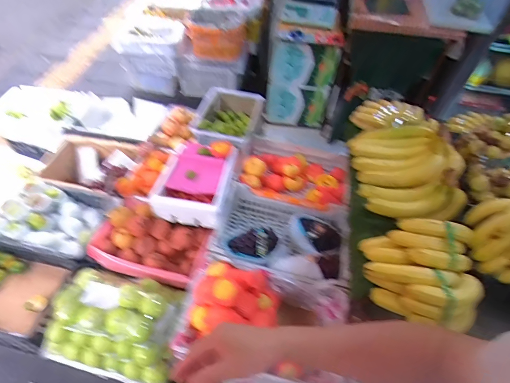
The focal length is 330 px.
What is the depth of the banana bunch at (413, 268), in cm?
72.4
